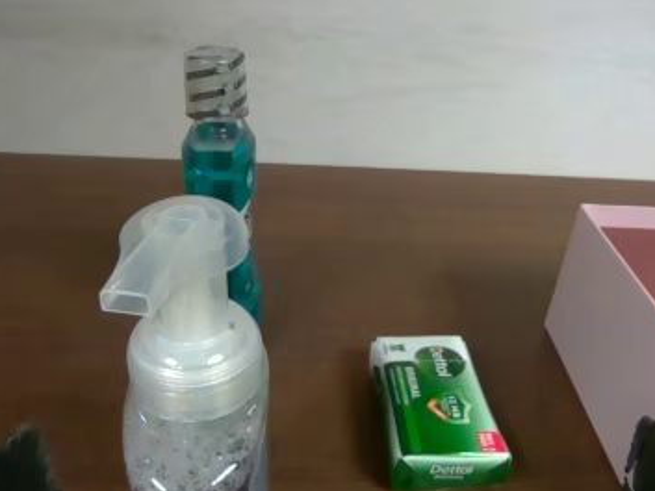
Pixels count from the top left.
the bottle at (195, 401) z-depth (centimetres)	17
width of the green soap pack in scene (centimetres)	5
